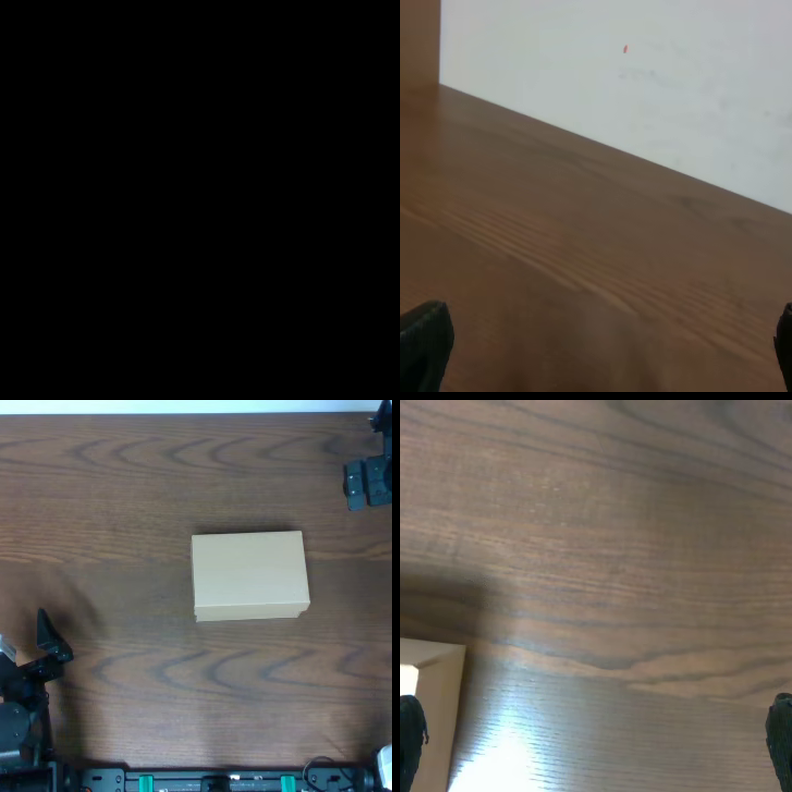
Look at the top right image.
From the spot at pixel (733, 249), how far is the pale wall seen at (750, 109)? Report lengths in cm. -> 23.3 centimetres.
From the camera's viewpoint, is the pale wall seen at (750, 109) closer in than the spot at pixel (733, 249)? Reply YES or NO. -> NO.
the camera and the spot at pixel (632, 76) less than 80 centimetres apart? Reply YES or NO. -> YES.
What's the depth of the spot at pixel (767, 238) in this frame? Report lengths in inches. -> 19.6 inches.
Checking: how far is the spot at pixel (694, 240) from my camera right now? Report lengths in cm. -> 45.2 centimetres.
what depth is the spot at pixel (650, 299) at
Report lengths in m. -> 0.347 metres.
